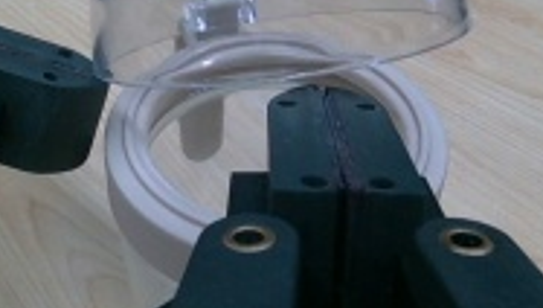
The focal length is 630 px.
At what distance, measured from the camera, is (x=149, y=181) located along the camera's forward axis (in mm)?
132

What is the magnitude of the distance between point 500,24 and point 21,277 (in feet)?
0.936

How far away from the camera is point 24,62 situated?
126 mm

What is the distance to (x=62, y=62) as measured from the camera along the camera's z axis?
0.131m

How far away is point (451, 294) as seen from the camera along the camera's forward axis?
6.4 centimetres

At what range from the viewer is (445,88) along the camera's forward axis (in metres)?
0.314

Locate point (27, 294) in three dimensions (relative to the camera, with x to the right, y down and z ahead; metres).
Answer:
(-0.084, 0.048, 0.219)

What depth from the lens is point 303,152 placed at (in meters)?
0.090

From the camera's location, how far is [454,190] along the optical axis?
26.3 cm

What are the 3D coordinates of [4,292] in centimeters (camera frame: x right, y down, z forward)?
(-9.2, 4.7, 22.0)

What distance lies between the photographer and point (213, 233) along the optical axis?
74 millimetres

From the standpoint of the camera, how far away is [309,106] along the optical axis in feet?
0.358

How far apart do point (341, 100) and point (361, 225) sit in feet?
0.125

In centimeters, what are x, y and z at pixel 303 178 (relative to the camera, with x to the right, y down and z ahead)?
(0.4, 0.3, 8.4)

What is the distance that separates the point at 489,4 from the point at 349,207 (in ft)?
1.098

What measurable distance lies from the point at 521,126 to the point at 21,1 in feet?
0.923
